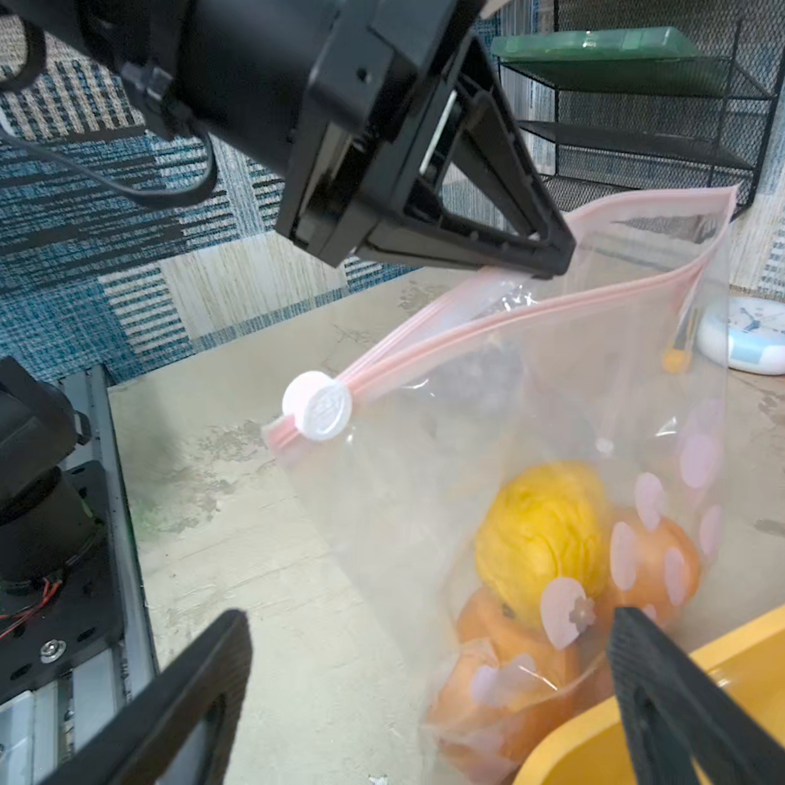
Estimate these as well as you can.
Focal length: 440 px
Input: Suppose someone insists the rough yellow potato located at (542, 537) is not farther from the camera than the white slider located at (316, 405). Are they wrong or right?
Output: wrong
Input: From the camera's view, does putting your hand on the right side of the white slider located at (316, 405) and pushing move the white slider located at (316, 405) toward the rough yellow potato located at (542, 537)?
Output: no
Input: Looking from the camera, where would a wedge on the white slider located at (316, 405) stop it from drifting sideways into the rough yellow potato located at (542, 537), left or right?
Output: right
